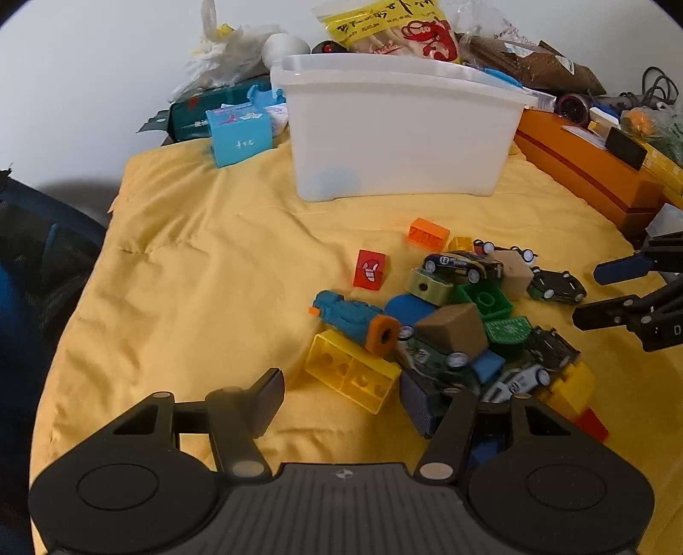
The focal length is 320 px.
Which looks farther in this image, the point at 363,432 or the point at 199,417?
the point at 363,432

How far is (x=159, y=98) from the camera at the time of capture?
0.523 metres

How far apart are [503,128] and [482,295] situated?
0.675 ft

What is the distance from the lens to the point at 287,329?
0.642 feet

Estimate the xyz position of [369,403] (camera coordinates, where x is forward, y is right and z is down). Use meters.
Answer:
(0.156, 0.015, 0.049)

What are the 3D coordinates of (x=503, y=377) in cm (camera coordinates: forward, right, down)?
(15.2, 8.7, 3.8)

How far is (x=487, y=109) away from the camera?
24.5 centimetres

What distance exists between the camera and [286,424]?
0.155m

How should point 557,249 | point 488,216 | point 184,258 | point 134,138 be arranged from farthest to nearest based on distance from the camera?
point 134,138, point 488,216, point 557,249, point 184,258

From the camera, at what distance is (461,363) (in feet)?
0.513

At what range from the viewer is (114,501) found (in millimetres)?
42

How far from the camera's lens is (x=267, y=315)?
20.3 centimetres

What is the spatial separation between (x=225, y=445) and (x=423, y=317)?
0.157m

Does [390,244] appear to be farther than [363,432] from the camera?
Yes

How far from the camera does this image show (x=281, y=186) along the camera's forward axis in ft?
1.038

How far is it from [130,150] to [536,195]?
834mm

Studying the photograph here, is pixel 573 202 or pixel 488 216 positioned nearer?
pixel 488 216

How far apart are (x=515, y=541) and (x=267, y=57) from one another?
0.684 m

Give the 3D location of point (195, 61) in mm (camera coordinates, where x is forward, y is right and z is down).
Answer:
(400, -257, -434)

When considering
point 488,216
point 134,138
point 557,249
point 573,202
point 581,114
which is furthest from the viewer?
point 134,138

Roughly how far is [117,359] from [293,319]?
4.90 inches

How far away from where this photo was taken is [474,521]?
4.4 centimetres

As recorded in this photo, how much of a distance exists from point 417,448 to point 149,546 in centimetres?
13.7
